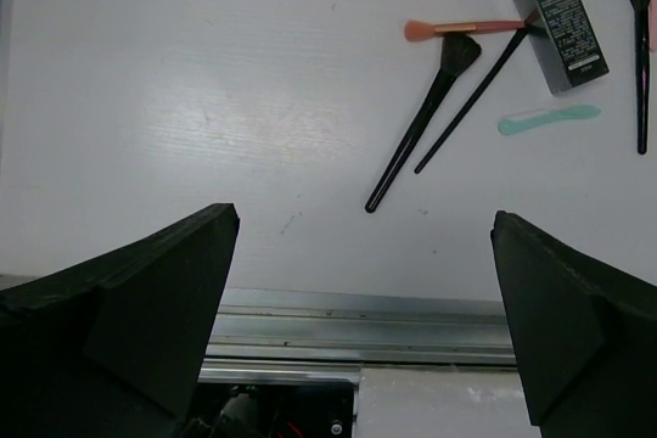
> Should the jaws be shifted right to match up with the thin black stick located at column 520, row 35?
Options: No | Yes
Yes
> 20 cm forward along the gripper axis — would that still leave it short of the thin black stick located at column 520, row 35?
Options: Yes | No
Yes
